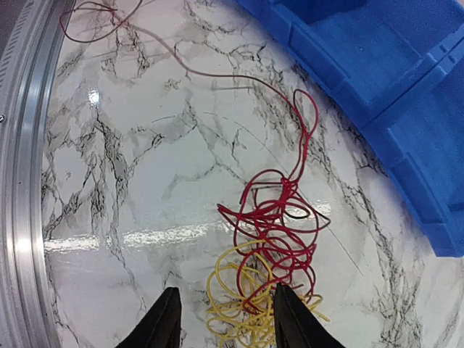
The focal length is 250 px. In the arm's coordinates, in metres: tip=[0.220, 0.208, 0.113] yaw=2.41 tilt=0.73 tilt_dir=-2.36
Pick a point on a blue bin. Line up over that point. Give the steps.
Blue bin: pixel (386, 57)
Going straight down, the gripper lands at: (221, 271)
Gap right in the image ~ 0.218 m
Gap up in the image ~ 0.236 m
Image right, in the arm's axes = (cos(yaw), sin(yaw)) = (cos(2.41), sin(2.41)) = (-0.744, 0.668)
Image up, in the arm's axes = (-sin(yaw), cos(yaw)) = (-0.668, -0.744)
Move = gap right * image right + gap up * image up = 0.218 * (-0.744, 0.668) + 0.236 * (-0.668, -0.744) = (-0.320, -0.030) m
Target = tip + move = (0.220, 0.208) + (-0.320, -0.030) = (-0.100, 0.178) m
Distance to move = sqrt((-0.320)**2 + (-0.030)**2) = 0.321 m
Lined up to begin with (within 0.02 m)? 0.321 >= 0.02, so no
